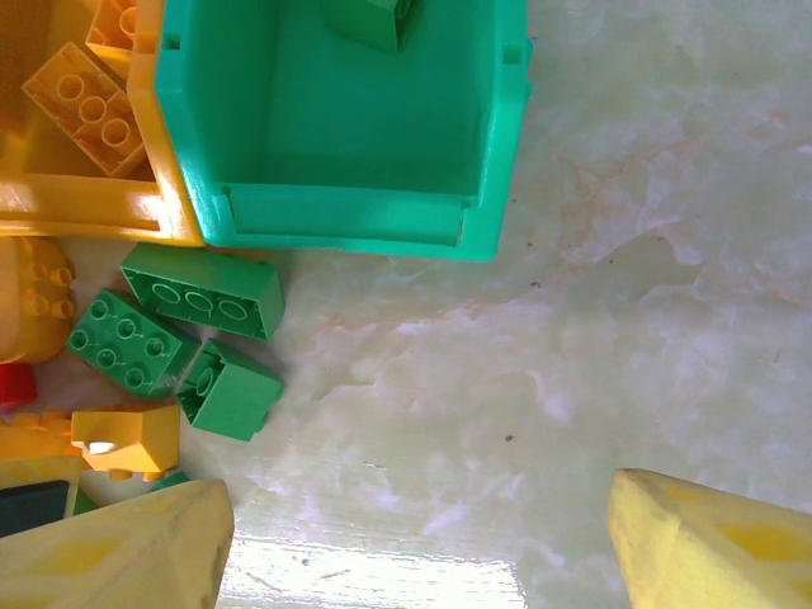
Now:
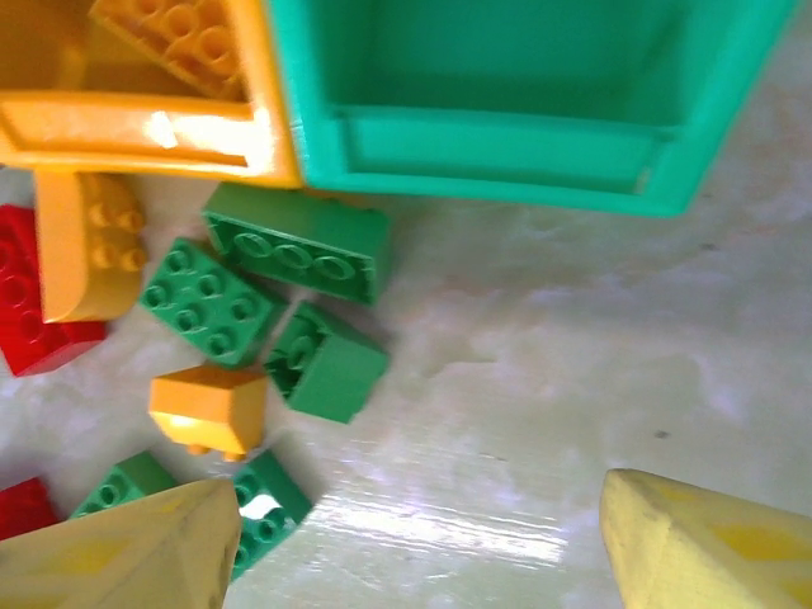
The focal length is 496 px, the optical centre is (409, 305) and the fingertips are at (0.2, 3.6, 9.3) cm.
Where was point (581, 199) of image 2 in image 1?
[419, 250]
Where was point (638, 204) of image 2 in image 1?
[460, 253]
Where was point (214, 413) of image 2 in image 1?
[129, 436]
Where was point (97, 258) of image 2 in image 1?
[29, 307]
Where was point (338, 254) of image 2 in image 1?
[235, 298]
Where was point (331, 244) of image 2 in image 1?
[229, 290]
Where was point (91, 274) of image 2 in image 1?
[24, 321]
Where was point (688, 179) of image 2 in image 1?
[489, 234]
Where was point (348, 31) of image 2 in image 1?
[236, 124]
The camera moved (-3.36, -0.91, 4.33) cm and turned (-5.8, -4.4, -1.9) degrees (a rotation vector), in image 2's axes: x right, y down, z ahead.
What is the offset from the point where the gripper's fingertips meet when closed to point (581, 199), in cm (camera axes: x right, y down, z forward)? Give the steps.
Same point in image 1: (419, 250)
Lens distortion: small
Without the rotation = (419, 250) rotated by (5.8, 4.4, 1.9) degrees = (460, 199)
Shift in x = 460 - 581 = -121 px
Pixels from centre = 460 - 409 = 51 px
Depth = (focal length * move right - pixels from centre * move ahead) / shift = (496 * (-3.36) - 51 * 4.33) / (-121) = (-1666.56 - 220.83) / (-121) = -1887.39 / (-121) = 15.6 cm
Right of the camera = (x - centre x) * depth / focal length = (581 - 409) * 15.6 / 496 = 5.4 cm
Down from the camera = (y - centre y) * depth / focal length = (199 - 305) * 15.6 / 496 = -3.3 cm
Offset = (right, down, depth) - fingertips = (5.4, -3.3, 15.6) - (0.2, 3.6, 9.3) = (5.2, -6.9, 6.3) cm
If I closed now, would that point be between the fingertips? no
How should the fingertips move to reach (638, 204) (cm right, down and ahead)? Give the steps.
Same point in image 1: (460, 253)
Lens distortion: small
Without the rotation = (460, 253) rotated by (5.8, 4.4, 1.9) degrees = (503, 203)
Shift in x = 503 - 638 = -135 px
Pixels from centre = 503 - 409 = 94 px
Depth = (focal length * move right - pixels from centre * move ahead) / shift = (496 * (-3.36) - 94 * 4.33) / (-135) = (-1666.56 - 407.02) / (-135) = -2073.58 / (-135) = 15.4 cm
Right of the camera = (x - centre x) * depth / focal length = (638 - 409) * 15.4 / 496 = 7.1 cm
Down from the camera = (y - centre y) * depth / focal length = (204 - 305) * 15.4 / 496 = -3.1 cm
Offset = (right, down, depth) - fingertips = (7.1, -3.1, 15.4) - (0.2, 3.6, 9.3) = (6.9, -6.7, 6.1) cm
If I closed now, would that point be between the fingertips? no
